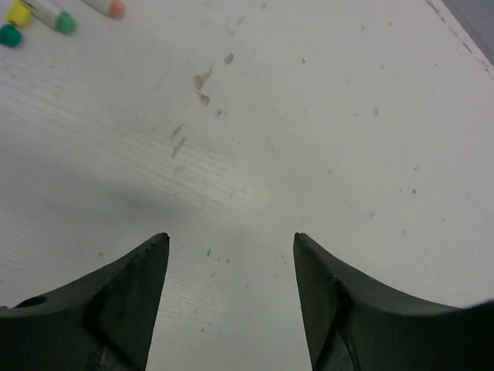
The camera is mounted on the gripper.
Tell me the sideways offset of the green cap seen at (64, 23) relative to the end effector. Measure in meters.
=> Close to 0.104 m to the left.
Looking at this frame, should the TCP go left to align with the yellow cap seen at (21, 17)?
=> yep
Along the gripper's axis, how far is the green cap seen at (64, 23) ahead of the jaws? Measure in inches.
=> I'd say 4.5 in.
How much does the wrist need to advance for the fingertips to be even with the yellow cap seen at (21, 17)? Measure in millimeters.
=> That'd be 106 mm.
